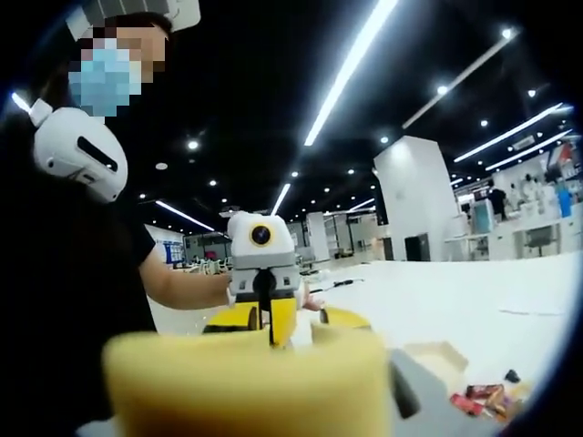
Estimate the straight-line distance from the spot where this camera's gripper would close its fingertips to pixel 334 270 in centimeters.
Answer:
177.4

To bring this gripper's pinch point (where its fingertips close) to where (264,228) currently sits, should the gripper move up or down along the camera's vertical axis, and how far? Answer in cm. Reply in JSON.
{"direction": "up", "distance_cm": 4.9}

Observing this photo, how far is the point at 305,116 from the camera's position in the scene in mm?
2416

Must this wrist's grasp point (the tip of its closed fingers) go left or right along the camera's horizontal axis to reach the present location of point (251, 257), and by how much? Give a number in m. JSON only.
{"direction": "left", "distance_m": 0.054}

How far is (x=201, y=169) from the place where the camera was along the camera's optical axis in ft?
10.952

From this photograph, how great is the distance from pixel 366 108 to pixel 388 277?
2.376m

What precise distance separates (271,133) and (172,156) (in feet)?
5.738

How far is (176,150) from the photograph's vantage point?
264.2 cm

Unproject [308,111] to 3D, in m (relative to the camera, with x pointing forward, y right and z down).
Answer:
(2.308, 0.295, -1.553)

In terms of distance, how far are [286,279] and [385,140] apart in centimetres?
340.9

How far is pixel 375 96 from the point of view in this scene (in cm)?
197.9

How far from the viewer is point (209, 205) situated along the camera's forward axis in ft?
15.645

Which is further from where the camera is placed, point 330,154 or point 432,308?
point 330,154

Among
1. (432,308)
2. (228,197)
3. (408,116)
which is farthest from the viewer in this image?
(228,197)

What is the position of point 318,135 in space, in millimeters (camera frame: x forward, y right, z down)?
(2809, 502, -1423)

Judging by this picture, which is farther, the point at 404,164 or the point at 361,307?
the point at 404,164

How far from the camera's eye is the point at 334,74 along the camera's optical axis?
4.963ft

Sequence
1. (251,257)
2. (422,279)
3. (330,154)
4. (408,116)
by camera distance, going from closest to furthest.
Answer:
(251,257) < (422,279) < (408,116) < (330,154)

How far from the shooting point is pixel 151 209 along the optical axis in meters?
4.223

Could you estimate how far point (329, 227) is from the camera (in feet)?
16.447

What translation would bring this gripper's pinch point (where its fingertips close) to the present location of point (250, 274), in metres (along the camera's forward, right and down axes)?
(0.099, -0.056, 0.007)

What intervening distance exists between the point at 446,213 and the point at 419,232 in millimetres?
659

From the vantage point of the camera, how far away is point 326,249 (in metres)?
4.851

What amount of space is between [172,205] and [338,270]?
14.598ft

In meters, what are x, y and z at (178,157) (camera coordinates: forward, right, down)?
(2.845, -1.900, -1.162)

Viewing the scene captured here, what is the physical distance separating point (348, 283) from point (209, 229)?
4586mm

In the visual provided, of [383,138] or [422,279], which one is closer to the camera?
[422,279]
